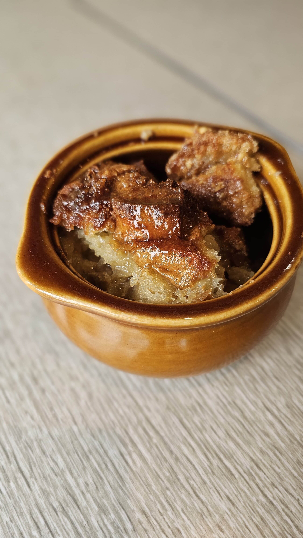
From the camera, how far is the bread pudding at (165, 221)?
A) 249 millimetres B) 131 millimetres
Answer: A)
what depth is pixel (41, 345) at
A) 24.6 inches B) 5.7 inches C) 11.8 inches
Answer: C)
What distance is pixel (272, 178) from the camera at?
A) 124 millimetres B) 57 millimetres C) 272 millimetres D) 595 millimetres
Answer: C)
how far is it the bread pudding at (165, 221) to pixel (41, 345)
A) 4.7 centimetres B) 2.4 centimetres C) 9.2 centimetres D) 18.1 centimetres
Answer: C)
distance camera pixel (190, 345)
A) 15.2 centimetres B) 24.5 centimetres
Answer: B)
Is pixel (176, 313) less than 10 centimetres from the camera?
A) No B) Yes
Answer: A)
